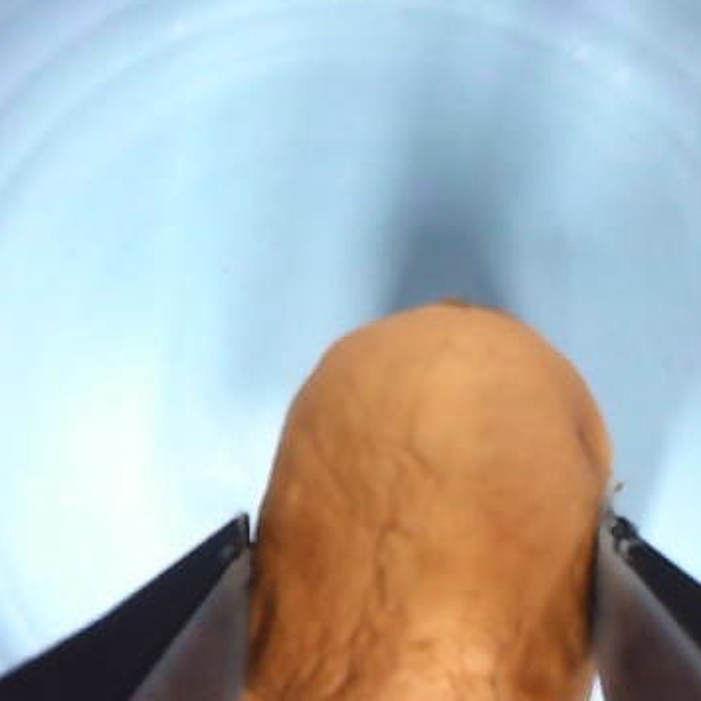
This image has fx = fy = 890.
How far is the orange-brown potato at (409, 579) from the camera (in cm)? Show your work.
Real size ≈ 4.4 cm
Endpoints: (256, 560), (589, 603)
Size in pixels = sqrt((589 - 256)^2 + (603 - 560)^2) = 336 px
Depth = focal length * real size / size in pixels = 890 * 4.4 / 336 = 11.7 cm
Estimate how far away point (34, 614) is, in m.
0.17
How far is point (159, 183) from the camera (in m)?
0.16
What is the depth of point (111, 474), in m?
0.17
